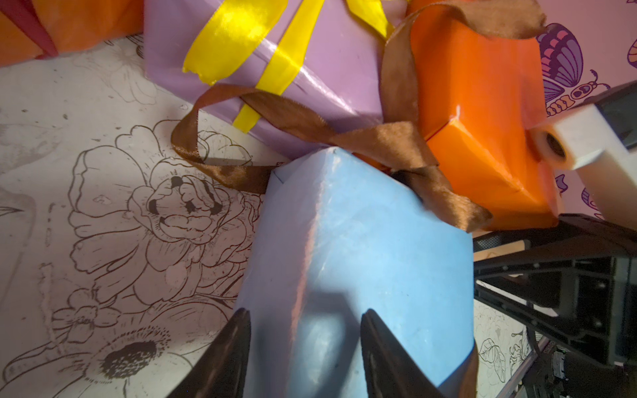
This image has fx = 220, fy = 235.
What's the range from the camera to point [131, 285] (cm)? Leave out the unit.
12.3
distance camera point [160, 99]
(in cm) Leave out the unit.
14.6
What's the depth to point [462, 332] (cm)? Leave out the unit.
13.2
